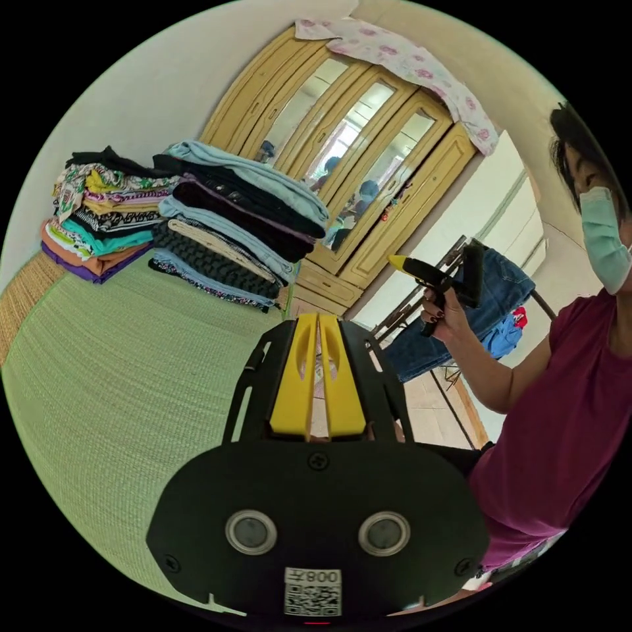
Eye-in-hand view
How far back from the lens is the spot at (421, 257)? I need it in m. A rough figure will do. 1.7 meters
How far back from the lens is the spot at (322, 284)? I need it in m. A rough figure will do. 2.1 meters
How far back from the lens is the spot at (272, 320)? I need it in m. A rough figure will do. 0.7 meters
